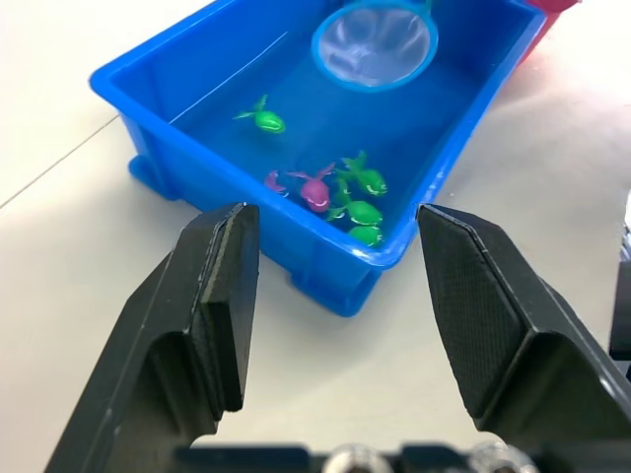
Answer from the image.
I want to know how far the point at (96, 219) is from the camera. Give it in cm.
Approximately 25.0 centimeters.
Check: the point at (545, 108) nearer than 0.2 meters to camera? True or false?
false
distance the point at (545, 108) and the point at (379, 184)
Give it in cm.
That's roughly 24.0 centimeters.
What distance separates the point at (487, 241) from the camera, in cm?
It's about 6.9 centimeters away.
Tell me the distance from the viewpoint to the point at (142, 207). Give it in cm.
Depth: 25.4 centimeters.
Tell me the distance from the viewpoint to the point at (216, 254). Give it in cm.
Approximately 6.5 centimeters.
